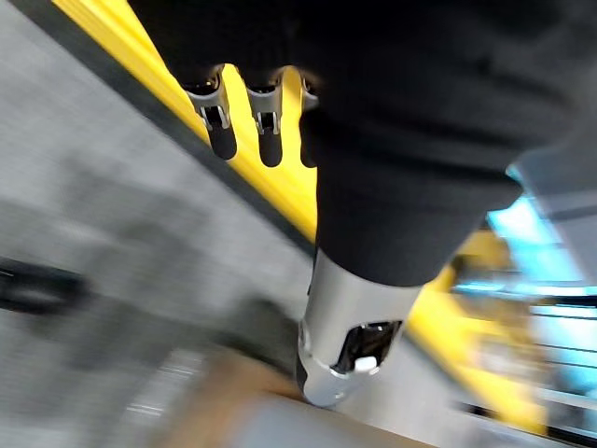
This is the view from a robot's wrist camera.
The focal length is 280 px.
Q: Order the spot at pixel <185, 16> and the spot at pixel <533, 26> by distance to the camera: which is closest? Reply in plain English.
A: It looks like the spot at pixel <533, 26> is nearer.
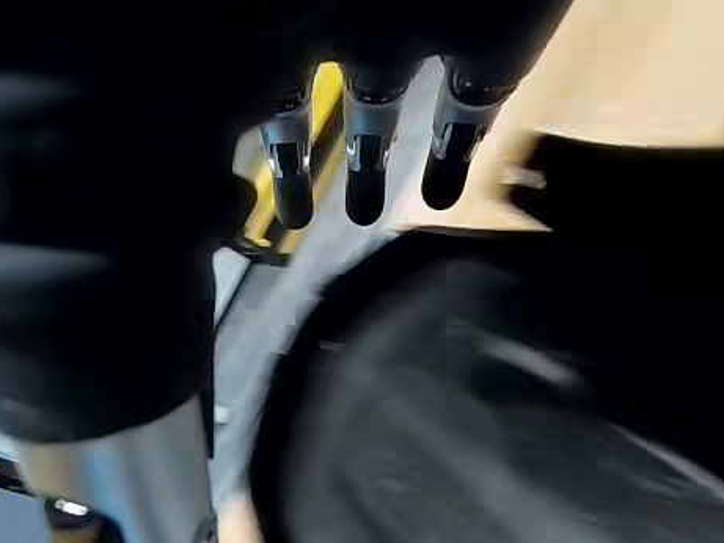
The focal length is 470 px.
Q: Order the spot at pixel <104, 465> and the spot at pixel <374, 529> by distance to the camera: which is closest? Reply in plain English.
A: It looks like the spot at pixel <104, 465> is nearer.
